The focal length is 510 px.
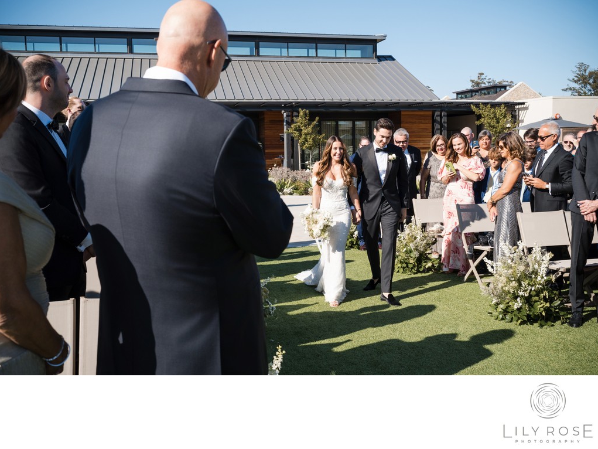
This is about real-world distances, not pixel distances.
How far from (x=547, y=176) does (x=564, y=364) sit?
3.07 m

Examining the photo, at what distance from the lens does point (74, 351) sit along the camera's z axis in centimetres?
249

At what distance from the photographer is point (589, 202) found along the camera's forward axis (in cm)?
494

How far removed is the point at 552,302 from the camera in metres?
5.72

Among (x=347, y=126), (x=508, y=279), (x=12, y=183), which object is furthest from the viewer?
(x=347, y=126)

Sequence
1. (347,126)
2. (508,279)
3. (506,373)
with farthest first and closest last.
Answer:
1. (347,126)
2. (508,279)
3. (506,373)

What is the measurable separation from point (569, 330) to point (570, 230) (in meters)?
1.71

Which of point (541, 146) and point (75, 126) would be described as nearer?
point (75, 126)

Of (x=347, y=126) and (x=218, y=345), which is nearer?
(x=218, y=345)

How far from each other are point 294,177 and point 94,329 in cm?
1983

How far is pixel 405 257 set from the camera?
846 centimetres

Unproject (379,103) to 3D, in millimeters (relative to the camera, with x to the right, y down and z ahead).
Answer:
(3853, -5765, 24252)

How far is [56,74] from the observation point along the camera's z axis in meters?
3.17

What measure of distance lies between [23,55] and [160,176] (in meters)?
25.6

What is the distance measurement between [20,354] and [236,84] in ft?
79.3

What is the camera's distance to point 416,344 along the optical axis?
5114mm

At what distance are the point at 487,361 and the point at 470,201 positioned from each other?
4.12 m

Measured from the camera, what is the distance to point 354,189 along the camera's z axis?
23.2ft

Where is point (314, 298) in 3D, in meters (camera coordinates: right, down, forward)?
(0.22, 1.01, 7.02)

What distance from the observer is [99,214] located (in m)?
1.63

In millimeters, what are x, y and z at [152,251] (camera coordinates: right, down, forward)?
(-451, 82, 1565)

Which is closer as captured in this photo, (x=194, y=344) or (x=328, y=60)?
(x=194, y=344)

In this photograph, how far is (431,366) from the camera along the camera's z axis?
4.56 m
